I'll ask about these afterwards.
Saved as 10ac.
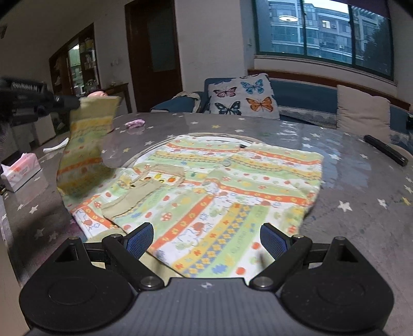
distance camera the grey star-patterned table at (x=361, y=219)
0.192 m
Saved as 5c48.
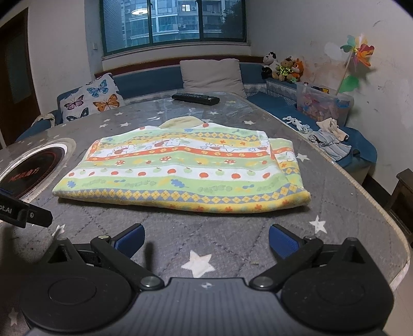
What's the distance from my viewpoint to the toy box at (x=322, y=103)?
1.089 m
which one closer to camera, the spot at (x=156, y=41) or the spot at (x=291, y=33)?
the spot at (x=291, y=33)
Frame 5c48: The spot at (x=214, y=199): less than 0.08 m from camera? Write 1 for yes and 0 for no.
0
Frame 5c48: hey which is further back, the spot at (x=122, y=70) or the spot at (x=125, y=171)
the spot at (x=122, y=70)
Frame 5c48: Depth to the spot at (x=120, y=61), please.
1.954 m
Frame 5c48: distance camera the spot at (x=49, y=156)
0.331 m
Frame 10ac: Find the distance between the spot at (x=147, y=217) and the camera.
0.215 m
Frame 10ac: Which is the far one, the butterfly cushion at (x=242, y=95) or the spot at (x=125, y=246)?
the butterfly cushion at (x=242, y=95)
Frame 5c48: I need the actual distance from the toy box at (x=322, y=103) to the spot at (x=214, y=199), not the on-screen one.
1.331 m
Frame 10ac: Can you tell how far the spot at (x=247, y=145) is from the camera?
0.412 m
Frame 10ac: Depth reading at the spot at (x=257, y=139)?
0.432 m
